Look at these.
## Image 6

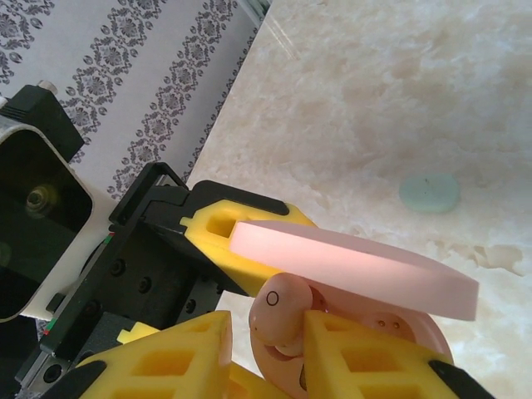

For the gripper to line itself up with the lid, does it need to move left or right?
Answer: Right.
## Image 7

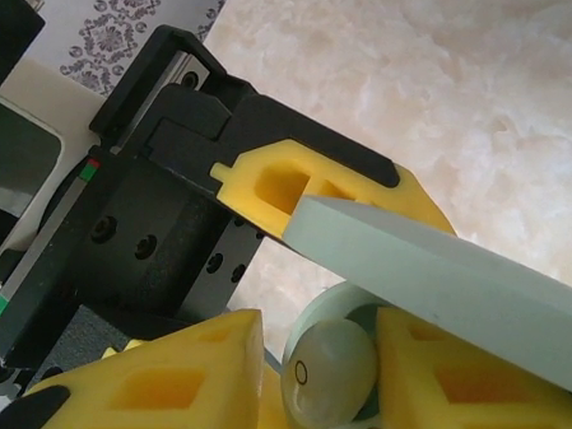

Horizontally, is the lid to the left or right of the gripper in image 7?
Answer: Right.
